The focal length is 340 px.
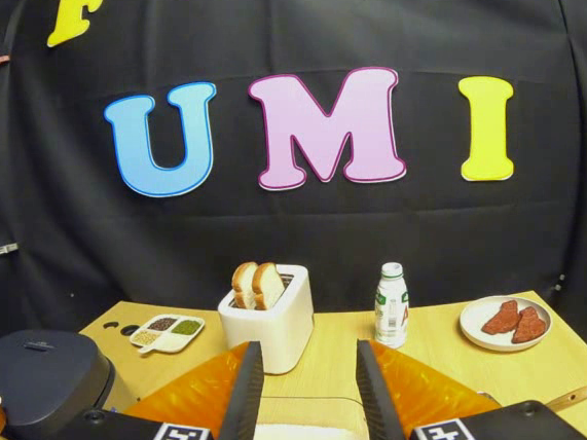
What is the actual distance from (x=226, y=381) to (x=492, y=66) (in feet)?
3.134

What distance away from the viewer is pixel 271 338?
522 mm

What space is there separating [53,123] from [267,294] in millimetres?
806

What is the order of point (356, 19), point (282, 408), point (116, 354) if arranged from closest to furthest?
point (282, 408), point (116, 354), point (356, 19)

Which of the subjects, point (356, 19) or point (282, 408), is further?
point (356, 19)

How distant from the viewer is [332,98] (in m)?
0.729

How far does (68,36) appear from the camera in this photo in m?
0.643

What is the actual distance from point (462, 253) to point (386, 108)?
1.570ft

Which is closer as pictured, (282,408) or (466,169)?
(282,408)

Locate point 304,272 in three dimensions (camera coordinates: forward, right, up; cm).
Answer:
(66.8, 2.3, -12.4)

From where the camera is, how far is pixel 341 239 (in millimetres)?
815

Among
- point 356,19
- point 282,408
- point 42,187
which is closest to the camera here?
point 282,408

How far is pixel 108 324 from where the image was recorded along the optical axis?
721 mm

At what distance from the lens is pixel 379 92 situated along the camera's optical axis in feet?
2.360

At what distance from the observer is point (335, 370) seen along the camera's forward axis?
55.3cm

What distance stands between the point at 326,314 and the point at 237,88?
2.160 feet

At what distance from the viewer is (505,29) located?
634 mm

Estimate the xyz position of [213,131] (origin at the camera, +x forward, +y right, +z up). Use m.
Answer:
(0.758, -0.198, 0.243)

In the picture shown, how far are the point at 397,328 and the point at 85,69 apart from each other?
1.062 metres

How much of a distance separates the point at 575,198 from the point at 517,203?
0.249 metres

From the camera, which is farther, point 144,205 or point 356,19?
point 144,205

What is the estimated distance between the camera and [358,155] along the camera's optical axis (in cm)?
76.2

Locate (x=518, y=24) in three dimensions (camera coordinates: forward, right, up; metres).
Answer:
(0.621, 0.660, 0.640)
